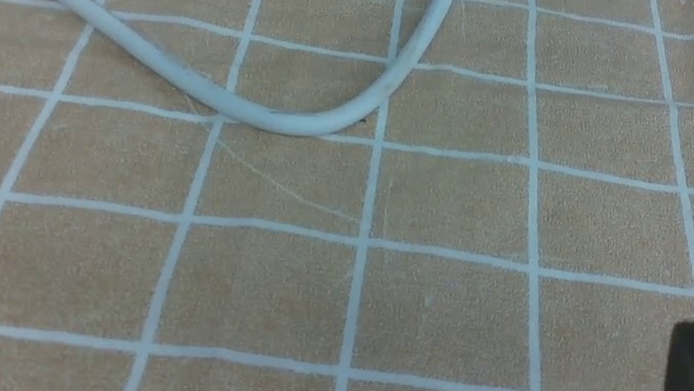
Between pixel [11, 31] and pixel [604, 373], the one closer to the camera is pixel [604, 373].
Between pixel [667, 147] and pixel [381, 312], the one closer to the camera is pixel [381, 312].
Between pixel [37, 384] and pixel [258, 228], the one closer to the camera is pixel [37, 384].
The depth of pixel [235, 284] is 22 cm.
